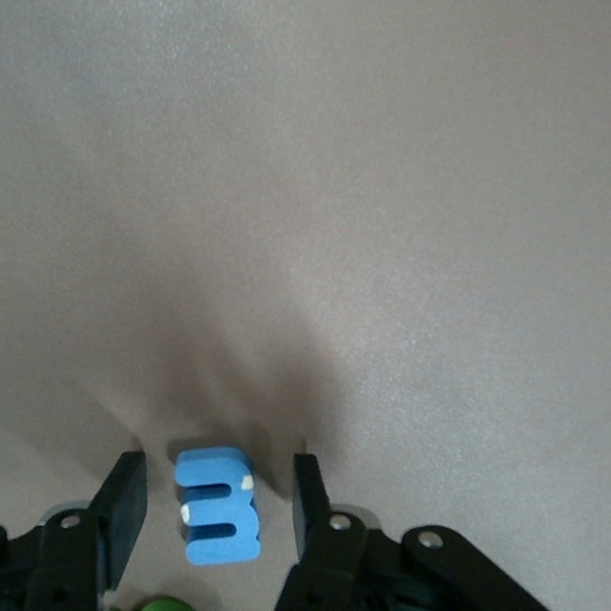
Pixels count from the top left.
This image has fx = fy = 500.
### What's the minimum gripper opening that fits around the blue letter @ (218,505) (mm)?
Just about 23 mm.

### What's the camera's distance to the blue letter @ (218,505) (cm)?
About 14.8 cm.

